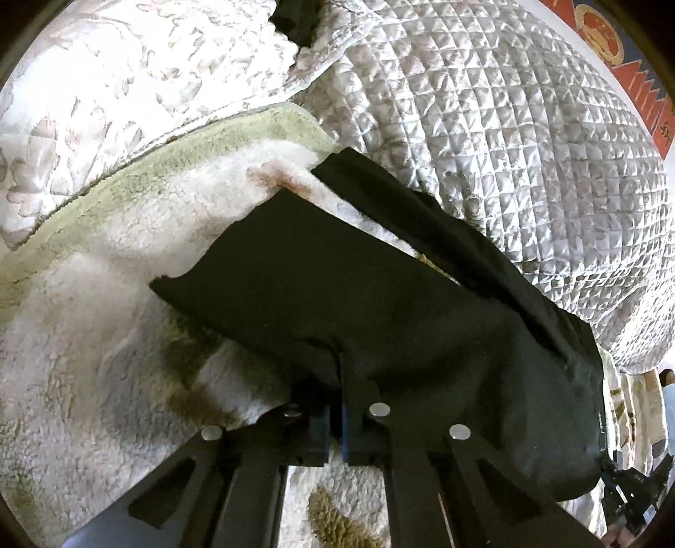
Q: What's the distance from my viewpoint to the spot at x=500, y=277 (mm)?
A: 243 mm
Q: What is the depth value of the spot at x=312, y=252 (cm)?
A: 16.0 cm
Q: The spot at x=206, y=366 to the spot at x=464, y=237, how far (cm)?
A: 29.9 cm
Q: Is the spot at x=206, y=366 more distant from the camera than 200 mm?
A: no
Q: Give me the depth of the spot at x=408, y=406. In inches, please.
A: 4.9 in
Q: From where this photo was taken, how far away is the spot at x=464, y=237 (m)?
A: 0.283 m
